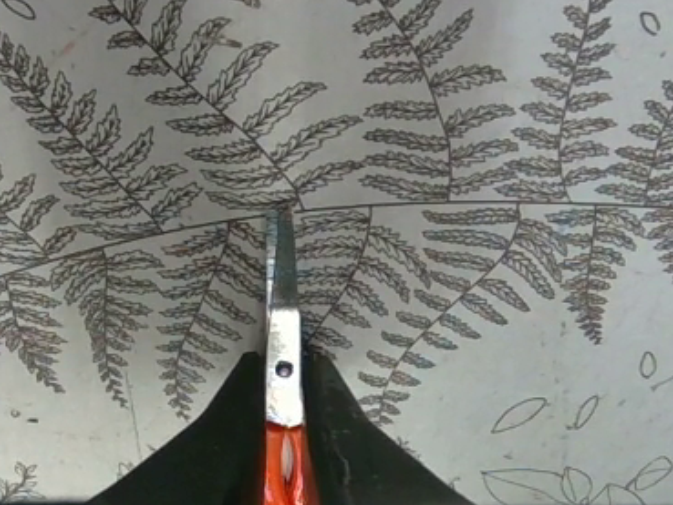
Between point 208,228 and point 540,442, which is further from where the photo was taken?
point 540,442

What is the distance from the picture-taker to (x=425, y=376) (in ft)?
0.502

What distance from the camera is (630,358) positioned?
15.3 centimetres

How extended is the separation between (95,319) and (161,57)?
2.02 inches

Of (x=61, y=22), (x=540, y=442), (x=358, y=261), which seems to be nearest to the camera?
(x=61, y=22)

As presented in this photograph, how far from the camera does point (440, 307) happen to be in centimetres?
14.5

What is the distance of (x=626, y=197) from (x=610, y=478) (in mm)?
66

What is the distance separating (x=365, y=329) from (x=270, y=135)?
42 mm

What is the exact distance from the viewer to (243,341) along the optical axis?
147mm

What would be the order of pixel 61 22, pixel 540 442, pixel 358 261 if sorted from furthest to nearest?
pixel 540 442, pixel 358 261, pixel 61 22

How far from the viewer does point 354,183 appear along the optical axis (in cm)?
13.3

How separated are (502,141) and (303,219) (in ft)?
0.115

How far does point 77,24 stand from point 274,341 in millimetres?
62

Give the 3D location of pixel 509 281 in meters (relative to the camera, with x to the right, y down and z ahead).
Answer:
(0.031, 0.005, 0.143)

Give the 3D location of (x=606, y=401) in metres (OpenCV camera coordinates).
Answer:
(0.053, 0.030, 0.158)

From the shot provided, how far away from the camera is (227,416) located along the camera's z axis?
0.351 feet

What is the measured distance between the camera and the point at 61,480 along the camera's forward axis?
163 mm

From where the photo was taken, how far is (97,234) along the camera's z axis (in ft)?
0.443

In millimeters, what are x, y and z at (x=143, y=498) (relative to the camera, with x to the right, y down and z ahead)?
(-20, 25, 78)

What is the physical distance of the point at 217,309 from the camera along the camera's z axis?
0.143 m

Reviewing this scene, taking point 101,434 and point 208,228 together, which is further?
point 101,434

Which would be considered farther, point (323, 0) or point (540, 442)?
point (540, 442)

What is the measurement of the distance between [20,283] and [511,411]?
9.7 cm
